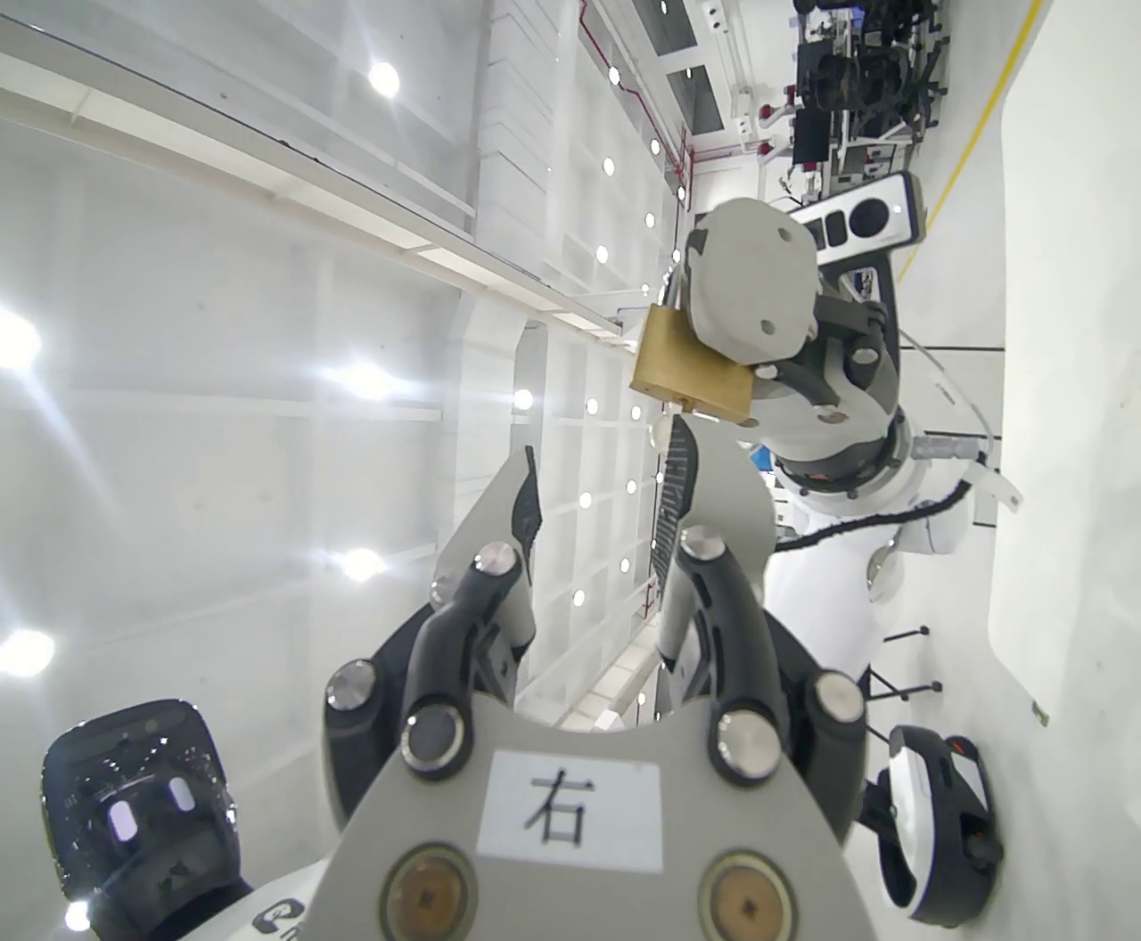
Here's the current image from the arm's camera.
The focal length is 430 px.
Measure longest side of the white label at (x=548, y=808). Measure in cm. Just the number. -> 2.2
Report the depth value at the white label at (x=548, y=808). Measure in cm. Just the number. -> 5.1
